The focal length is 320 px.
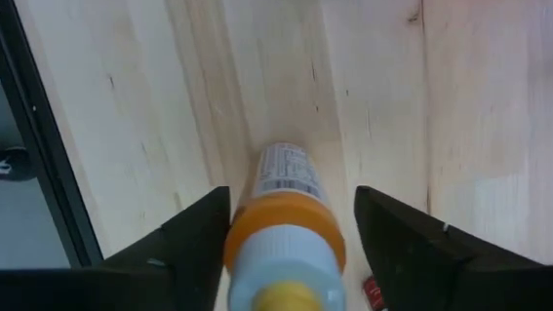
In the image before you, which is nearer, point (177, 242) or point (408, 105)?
point (177, 242)

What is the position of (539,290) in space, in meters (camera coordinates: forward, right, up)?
(0.047, 0.038, -0.020)

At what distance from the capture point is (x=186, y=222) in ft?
0.25

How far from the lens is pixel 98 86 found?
15.1 centimetres

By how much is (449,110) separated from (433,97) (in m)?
0.01

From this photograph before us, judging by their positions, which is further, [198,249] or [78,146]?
[78,146]

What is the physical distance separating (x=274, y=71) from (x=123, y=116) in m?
0.08

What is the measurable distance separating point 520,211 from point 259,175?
0.471 ft

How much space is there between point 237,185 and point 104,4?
105 mm

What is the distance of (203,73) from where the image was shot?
0.15 m

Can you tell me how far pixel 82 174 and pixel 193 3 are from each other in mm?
104

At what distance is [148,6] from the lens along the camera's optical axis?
141 millimetres

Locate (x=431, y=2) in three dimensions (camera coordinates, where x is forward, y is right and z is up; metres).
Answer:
(0.140, 0.069, 0.068)

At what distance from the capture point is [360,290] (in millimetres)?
177

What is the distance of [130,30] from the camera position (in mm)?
144

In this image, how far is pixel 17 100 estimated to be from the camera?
0.15 meters

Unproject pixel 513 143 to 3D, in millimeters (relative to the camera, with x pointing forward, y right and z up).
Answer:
(156, 116, 6)

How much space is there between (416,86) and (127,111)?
0.460 feet

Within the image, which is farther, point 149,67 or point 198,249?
point 149,67

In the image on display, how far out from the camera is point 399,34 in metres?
0.14

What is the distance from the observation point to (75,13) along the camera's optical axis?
0.14 metres
